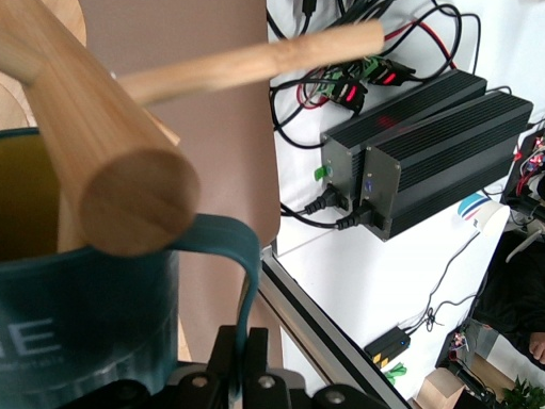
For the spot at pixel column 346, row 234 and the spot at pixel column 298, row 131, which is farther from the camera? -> spot at pixel column 346, row 234
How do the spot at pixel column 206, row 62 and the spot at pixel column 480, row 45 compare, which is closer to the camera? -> spot at pixel column 206, row 62
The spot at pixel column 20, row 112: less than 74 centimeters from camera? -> yes
